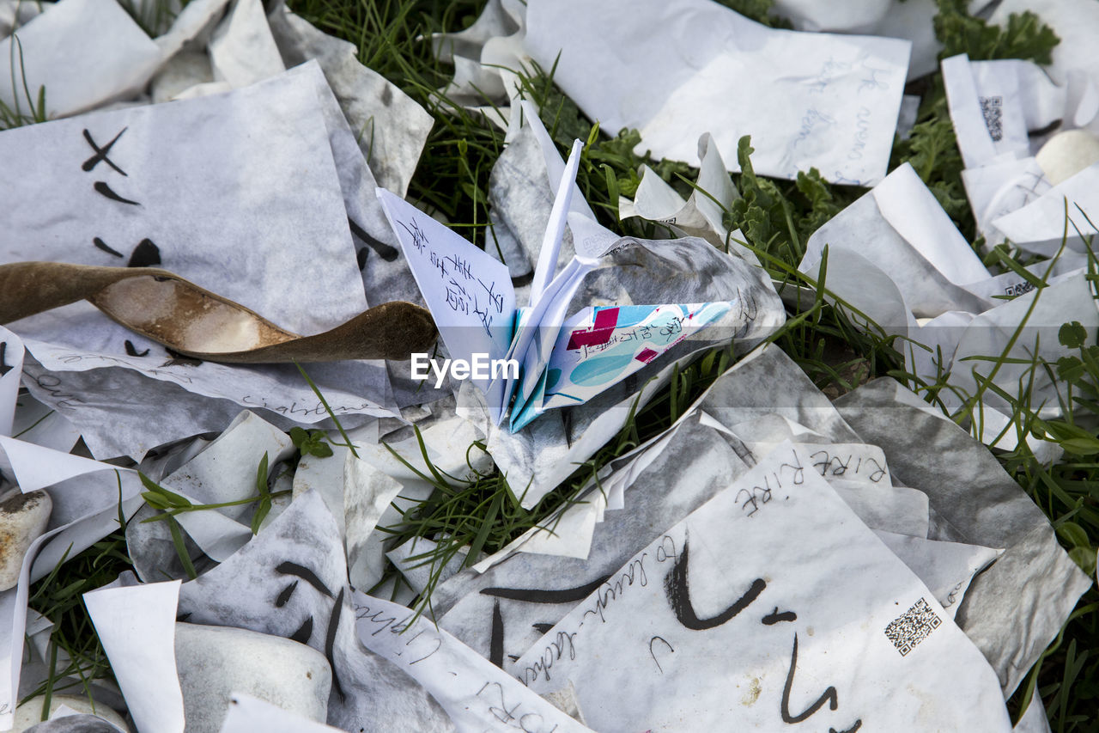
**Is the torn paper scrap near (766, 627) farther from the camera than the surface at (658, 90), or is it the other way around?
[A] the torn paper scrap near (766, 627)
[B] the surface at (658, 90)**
[B]

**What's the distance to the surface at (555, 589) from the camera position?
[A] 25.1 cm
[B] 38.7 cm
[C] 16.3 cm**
[A]

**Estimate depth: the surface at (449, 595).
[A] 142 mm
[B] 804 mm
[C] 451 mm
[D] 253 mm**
[D]

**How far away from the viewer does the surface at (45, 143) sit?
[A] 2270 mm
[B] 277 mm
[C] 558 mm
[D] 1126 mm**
[B]

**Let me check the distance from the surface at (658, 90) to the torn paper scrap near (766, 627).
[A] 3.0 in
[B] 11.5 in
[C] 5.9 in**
[C]

